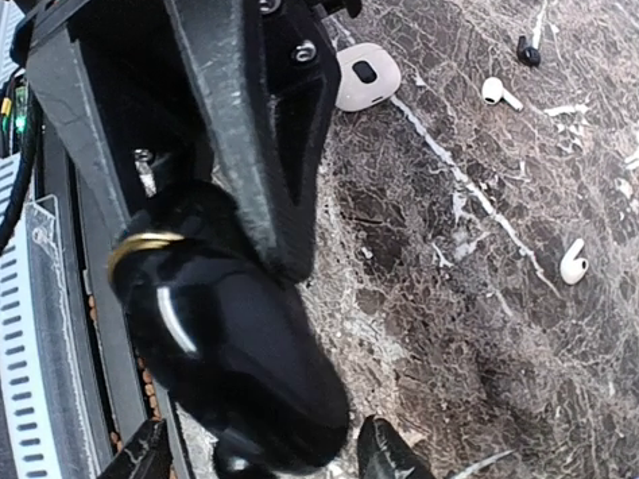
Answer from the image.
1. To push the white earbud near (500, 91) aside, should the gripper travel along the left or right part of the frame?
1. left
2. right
2
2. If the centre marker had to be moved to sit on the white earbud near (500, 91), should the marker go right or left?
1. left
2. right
2
